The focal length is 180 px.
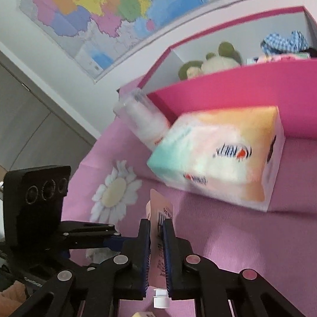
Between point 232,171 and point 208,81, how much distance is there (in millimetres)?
93

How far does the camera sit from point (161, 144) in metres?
0.202

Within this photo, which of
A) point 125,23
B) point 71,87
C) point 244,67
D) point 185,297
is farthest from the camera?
point 71,87

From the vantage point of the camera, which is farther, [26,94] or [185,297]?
[26,94]

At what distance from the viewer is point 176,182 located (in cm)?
19.6

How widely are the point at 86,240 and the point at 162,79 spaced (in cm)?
29.1

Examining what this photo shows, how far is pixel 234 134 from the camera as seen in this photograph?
14.1 centimetres

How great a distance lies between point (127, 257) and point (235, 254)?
0.336ft

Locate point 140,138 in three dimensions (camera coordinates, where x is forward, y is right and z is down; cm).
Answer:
(22.7, -2.2, -2.6)

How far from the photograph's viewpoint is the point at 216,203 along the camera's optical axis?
0.569 feet

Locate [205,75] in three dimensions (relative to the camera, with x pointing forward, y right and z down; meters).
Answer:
(0.158, 0.044, -0.080)

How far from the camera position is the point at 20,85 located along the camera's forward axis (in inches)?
42.00

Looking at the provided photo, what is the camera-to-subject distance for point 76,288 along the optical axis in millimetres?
54

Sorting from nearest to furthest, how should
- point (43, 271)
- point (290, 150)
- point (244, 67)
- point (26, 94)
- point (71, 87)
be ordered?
point (43, 271), point (244, 67), point (290, 150), point (71, 87), point (26, 94)

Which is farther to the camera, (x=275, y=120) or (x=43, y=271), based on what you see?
(x=275, y=120)

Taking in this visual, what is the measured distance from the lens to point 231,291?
0.055m

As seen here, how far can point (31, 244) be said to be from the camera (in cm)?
13.1

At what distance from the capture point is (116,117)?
616 millimetres

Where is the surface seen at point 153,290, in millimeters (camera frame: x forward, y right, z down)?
(148, -5, 132)

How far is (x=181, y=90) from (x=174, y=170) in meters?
0.091

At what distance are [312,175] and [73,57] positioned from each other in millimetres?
879

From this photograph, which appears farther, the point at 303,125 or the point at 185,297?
the point at 303,125

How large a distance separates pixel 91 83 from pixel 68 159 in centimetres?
80.3
